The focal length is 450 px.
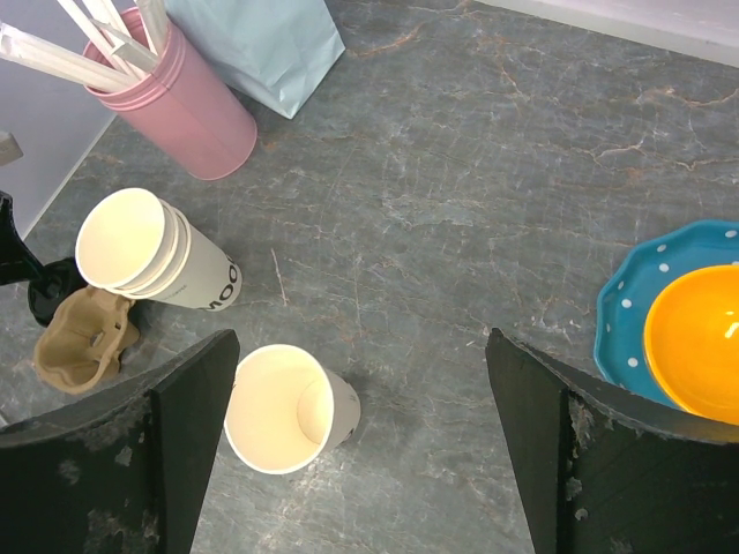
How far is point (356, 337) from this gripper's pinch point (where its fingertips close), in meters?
0.291

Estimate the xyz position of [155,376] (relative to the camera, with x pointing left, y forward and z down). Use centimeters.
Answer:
(4.9, 10.4, 2.3)

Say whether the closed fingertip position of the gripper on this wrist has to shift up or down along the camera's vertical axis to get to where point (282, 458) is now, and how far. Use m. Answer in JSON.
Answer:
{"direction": "down", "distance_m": 0.114}

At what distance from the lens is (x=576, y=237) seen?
408 millimetres

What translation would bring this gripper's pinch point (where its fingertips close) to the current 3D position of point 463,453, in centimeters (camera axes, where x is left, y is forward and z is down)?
(-8.3, 23.1, 12.7)

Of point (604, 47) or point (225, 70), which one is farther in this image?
point (225, 70)

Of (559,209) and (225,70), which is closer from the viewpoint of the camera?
(559,209)

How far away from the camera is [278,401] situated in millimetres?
386

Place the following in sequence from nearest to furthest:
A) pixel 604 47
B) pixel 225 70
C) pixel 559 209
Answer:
pixel 559 209
pixel 604 47
pixel 225 70

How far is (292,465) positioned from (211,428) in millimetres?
209

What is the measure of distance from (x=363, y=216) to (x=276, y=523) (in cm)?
30.5

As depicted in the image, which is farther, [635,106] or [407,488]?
[635,106]

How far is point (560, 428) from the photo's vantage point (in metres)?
0.095

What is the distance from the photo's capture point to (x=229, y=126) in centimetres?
50.1

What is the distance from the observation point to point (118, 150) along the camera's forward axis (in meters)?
0.612

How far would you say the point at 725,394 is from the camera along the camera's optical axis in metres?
0.311

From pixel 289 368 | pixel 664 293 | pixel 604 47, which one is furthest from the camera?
pixel 604 47

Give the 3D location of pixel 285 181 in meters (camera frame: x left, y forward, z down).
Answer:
(0.093, 0.516, -0.110)

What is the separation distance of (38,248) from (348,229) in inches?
17.28

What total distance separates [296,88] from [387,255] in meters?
0.232

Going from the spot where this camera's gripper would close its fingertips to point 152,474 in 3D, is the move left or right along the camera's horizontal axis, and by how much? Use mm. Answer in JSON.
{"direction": "left", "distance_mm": 42}

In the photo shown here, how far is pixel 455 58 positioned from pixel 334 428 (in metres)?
0.416

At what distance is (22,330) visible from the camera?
0.563 m

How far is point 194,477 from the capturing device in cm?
11.2

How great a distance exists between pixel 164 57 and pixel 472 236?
1.076 feet

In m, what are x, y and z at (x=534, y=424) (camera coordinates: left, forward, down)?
(-0.041, 0.110, 0.036)

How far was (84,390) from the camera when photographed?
1.476ft
